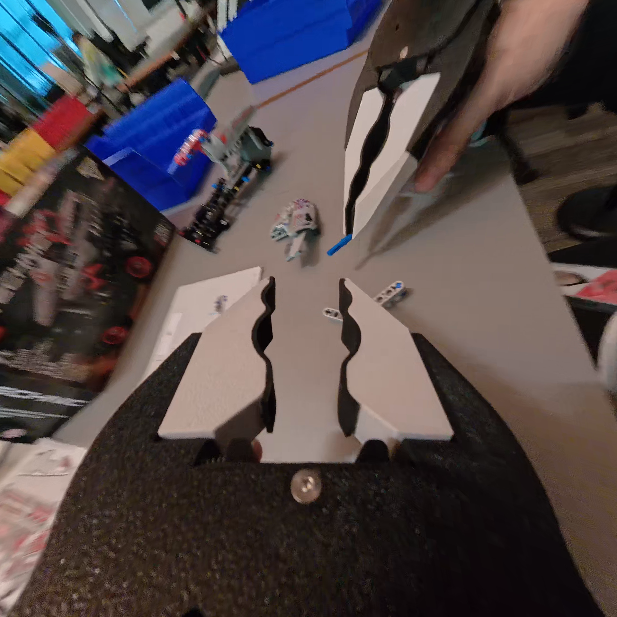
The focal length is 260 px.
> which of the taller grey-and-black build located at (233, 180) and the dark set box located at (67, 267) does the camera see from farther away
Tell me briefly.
The taller grey-and-black build sits farther back.
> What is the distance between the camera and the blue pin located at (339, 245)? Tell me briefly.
Looks like 201 millimeters.
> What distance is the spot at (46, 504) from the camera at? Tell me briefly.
Its depth is about 239 millimeters.
